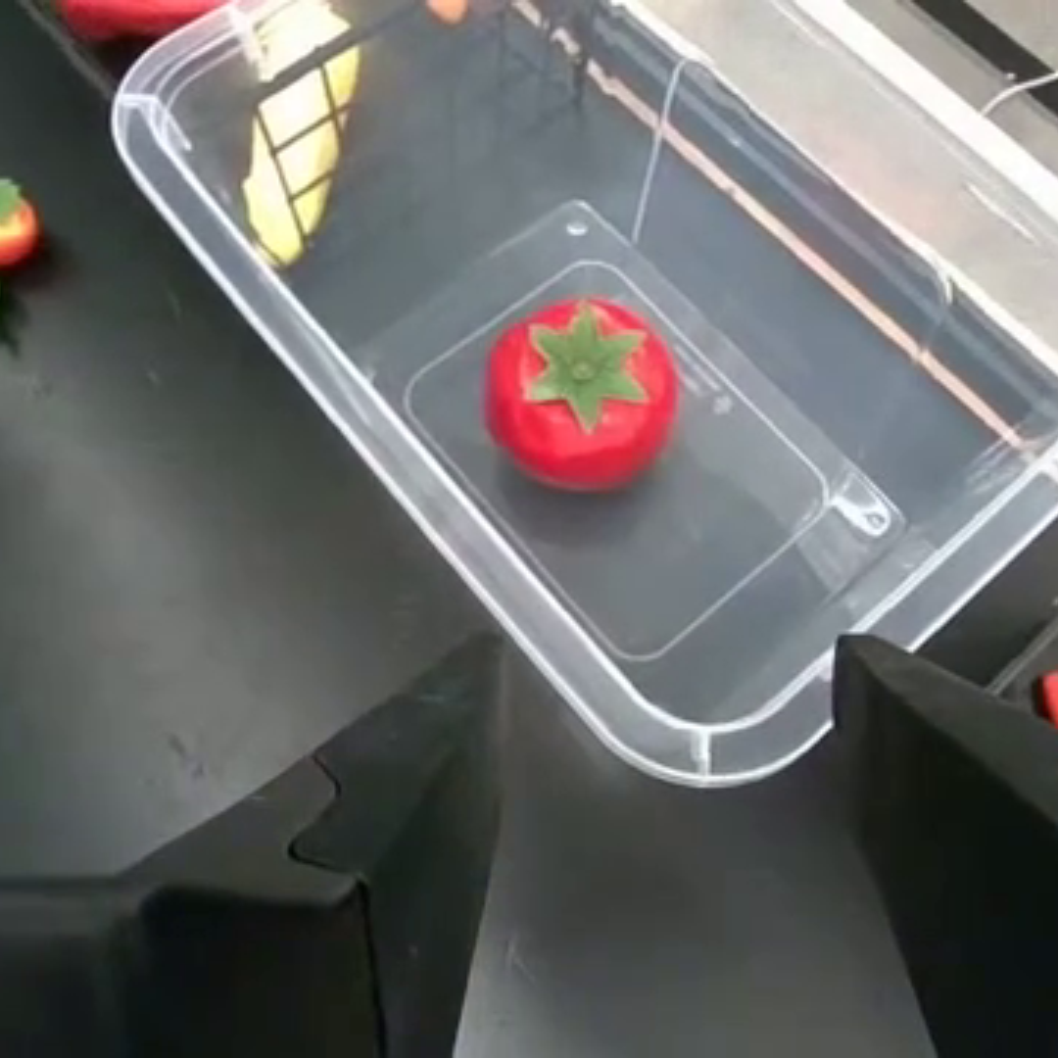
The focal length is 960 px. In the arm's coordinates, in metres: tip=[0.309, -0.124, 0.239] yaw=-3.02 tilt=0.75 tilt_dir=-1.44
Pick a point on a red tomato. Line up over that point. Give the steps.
Red tomato: at (586, 380)
Spot straight below the gripper: (643, 845)
Gap right in the picture ≈ -0.019 m
Gap up in the picture ≈ 0.146 m
Picture right, in the arm's axes = (cos(yaw), sin(yaw)) = (cos(-3.02), sin(-3.02)) = (-0.993, -0.121)
Picture up, in the arm's axes = (-sin(yaw), cos(yaw)) = (0.121, -0.993)
Move = gap right · picture right + gap up · picture up = -0.019 · (-0.993, -0.121) + 0.146 · (0.121, -0.993) = (0.037, -0.143) m
New position = tip + move = (0.309, -0.124) + (0.037, -0.143) = (0.346, -0.267) m
Length of the move = √(0.037² + (-0.143)²) = 0.148 m
Lined up before moving (within 0.02 m)? 0.148 ≥ 0.02, so no
